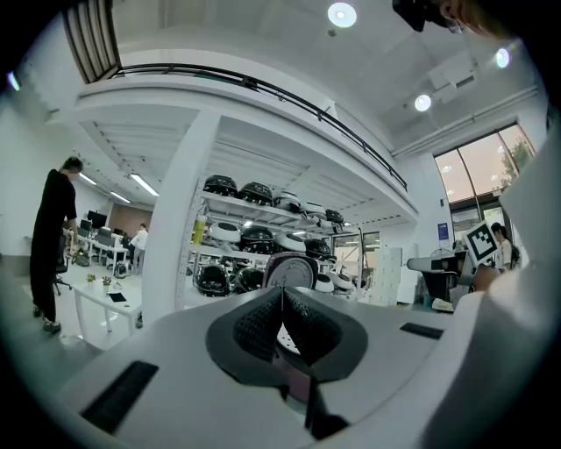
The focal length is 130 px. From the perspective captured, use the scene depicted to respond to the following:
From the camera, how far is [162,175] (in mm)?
2573

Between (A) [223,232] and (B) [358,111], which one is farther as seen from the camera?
(B) [358,111]

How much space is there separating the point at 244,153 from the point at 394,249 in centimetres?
486.0

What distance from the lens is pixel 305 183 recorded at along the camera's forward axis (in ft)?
7.657

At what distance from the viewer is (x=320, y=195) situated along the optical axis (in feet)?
10.410

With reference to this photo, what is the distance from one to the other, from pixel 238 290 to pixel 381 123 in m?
5.635

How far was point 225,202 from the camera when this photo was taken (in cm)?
105.9

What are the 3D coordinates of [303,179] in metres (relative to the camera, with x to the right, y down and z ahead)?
(0.426, -0.823, 2.316)

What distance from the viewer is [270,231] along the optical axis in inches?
50.02

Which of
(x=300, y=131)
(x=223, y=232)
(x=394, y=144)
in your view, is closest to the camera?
(x=223, y=232)

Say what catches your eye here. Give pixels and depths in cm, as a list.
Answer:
- lid [289, 271]: 53.3 cm

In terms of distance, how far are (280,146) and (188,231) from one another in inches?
52.05

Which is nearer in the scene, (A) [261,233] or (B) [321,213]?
(A) [261,233]

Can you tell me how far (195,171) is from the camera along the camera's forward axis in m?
0.864

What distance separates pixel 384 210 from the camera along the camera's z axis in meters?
3.390

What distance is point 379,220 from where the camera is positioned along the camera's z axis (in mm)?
4332

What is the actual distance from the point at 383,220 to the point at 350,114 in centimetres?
375.6

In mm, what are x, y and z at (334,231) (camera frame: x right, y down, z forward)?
(619, 75, 1450)
